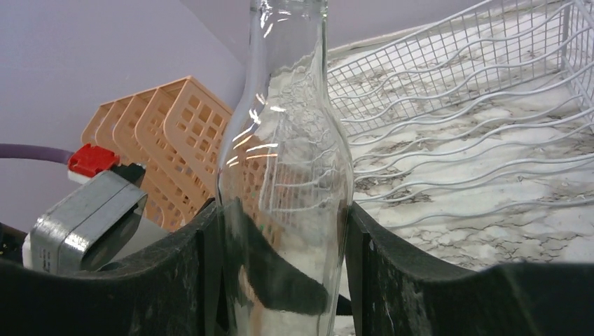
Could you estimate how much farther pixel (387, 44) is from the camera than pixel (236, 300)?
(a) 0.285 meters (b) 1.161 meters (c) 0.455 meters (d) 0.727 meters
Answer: (c) 0.455 meters
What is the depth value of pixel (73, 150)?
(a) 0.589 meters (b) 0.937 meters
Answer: (a) 0.589 meters
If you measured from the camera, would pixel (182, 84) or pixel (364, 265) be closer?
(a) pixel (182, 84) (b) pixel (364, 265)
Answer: (b) pixel (364, 265)
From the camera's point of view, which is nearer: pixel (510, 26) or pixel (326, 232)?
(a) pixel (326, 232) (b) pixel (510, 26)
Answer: (a) pixel (326, 232)
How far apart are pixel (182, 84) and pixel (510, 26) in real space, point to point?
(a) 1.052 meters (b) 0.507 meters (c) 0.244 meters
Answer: (b) 0.507 meters
